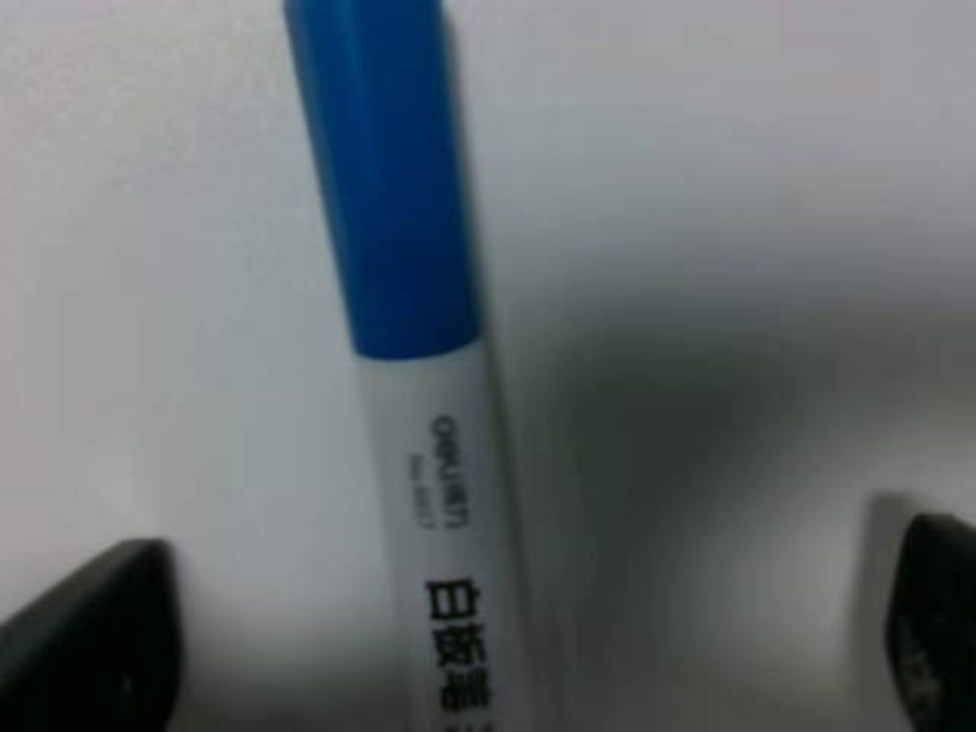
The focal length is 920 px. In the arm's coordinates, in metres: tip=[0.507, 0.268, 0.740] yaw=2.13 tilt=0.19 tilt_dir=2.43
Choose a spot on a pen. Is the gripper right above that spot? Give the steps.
Pen: at (371, 64)
Spot straight below the gripper: (522, 596)
Error right in the image ~ -0.017 m
Error up in the image ~ 0.069 m
Image right, in the arm's axes = (cos(yaw), sin(yaw)) = (cos(2.13), sin(2.13)) = (-0.531, 0.848)
Image up, in the arm's axes = (-sin(yaw), cos(yaw)) = (-0.848, -0.531)
Move = error right * image right + error up * image up = -0.017 * (-0.531, 0.848) + 0.069 * (-0.848, -0.531) = (-0.049, -0.051) m
Goal = tip + move = (0.507, 0.268) + (-0.049, -0.051) = (0.458, 0.217) m
Length of the move = sqrt((-0.049)**2 + (-0.051)**2) = 0.071 m
Lined up (within 0.02 m)? 0.071 >= 0.02, so no
